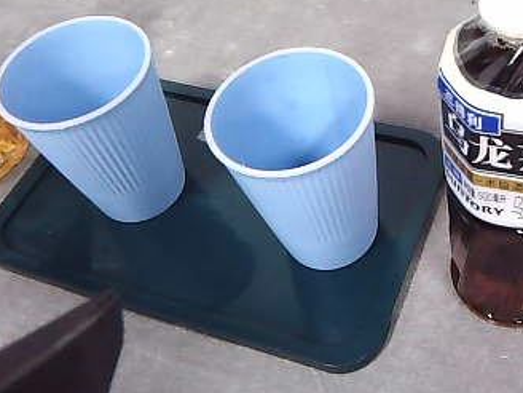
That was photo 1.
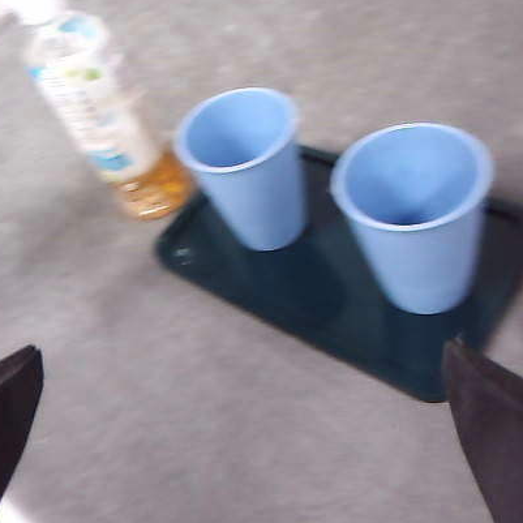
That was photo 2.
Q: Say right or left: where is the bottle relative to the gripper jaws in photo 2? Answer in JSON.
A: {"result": "left"}
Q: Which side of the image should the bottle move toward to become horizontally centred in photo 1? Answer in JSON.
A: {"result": "left"}
